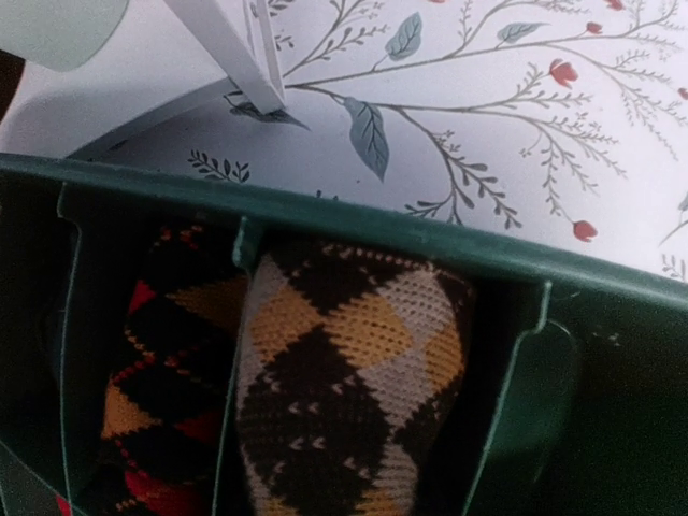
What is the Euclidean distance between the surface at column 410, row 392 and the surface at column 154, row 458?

76 mm.

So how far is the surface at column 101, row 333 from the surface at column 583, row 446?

174 mm.

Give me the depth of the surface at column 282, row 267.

70 mm.

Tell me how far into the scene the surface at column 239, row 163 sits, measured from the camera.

157 mm.

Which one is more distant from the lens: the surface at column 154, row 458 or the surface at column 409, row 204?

The surface at column 409, row 204.

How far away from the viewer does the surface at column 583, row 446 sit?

103 mm.

